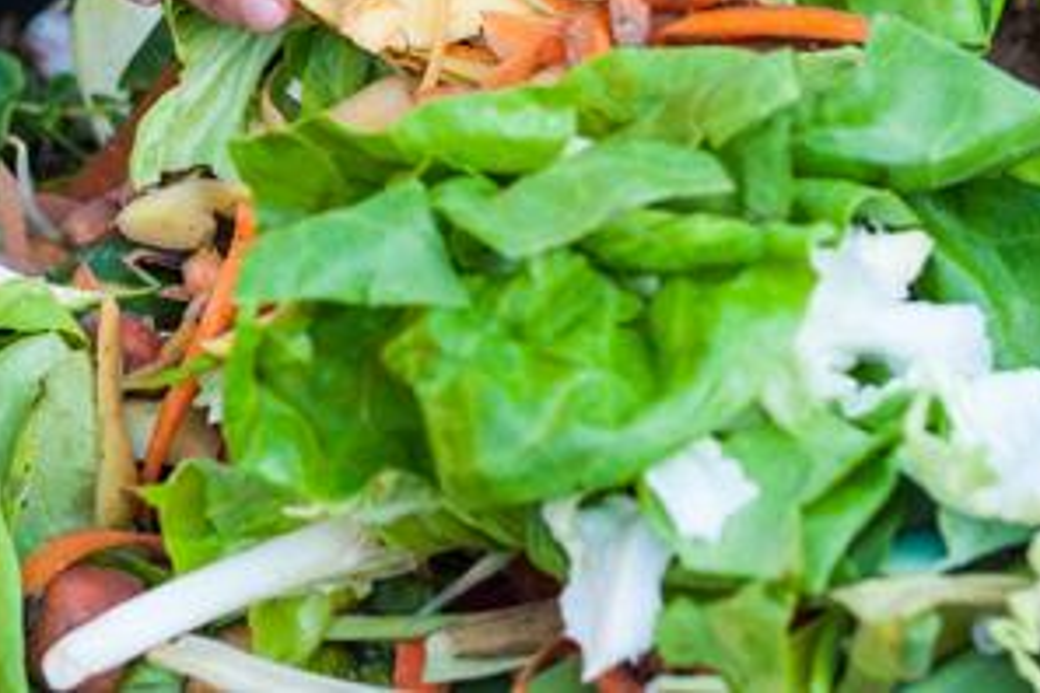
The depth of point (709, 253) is 34.5 inches.
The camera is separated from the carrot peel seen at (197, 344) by 38.3 inches.
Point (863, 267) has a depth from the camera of 35.5 inches.
